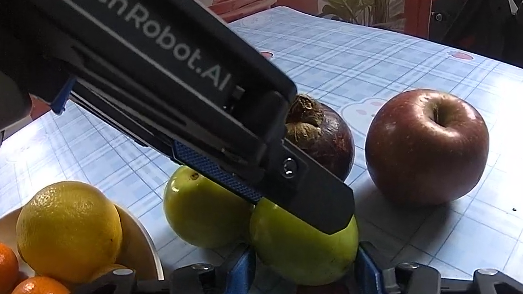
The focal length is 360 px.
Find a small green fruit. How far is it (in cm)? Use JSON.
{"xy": [306, 255], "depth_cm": 12.3}
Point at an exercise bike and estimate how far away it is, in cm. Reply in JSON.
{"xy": [487, 8], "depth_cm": 88.9}
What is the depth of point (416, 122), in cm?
16.1
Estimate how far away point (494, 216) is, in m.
0.18
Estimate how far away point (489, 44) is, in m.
0.95
